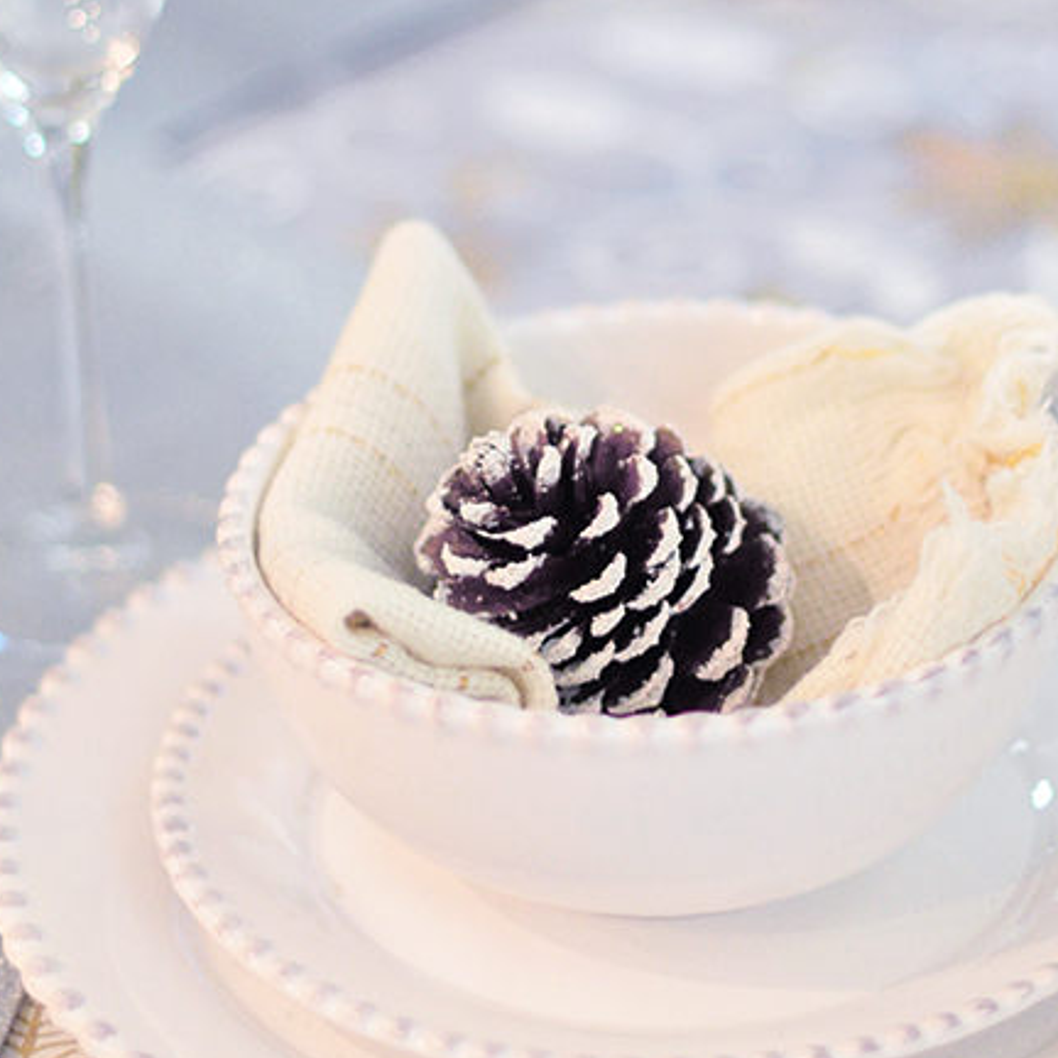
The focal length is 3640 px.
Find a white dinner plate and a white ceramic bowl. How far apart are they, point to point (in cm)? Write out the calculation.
White dinner plate: at (696, 971), depth: about 72.5 cm
White ceramic bowl: at (645, 772), depth: about 68.7 cm
Offset in the image plane: about 4.6 cm
Depth offset = 72.5 - 68.7 = 3.8 cm
Total distance = sqrt(offset in the image plane^2 + depth offset^2) = sqrt(4.6^2 + 3.8^2) = 6.0 cm
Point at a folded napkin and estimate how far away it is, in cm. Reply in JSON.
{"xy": [794, 434], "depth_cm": 79.5}
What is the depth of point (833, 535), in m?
0.790
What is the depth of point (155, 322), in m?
1.050
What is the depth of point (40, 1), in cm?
88.5
